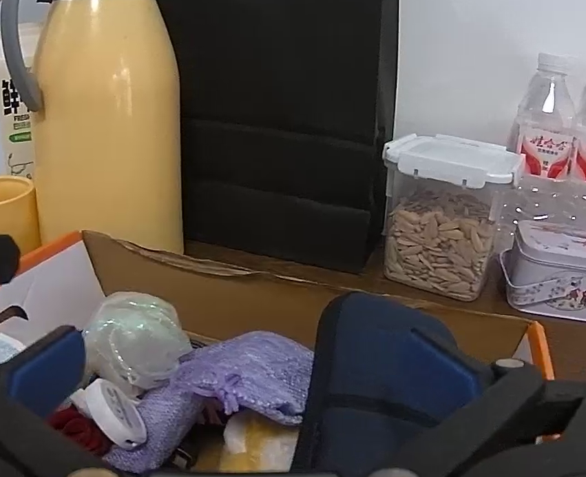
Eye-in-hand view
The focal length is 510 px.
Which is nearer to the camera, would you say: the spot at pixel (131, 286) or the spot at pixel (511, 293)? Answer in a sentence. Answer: That would be the spot at pixel (131, 286).
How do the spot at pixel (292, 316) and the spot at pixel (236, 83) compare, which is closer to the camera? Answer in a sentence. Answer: The spot at pixel (292, 316) is the nearer one.
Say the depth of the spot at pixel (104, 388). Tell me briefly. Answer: Depth: 0.239 m.
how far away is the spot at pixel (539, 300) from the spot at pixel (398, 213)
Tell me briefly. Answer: Looks like 0.154 m.
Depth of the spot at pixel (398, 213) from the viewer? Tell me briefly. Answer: 0.456 m, roughly.
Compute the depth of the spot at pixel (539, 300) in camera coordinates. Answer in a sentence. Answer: The camera is 0.421 m from the spot at pixel (539, 300).
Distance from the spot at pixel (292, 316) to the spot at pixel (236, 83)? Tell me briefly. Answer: Approximately 0.258 m.
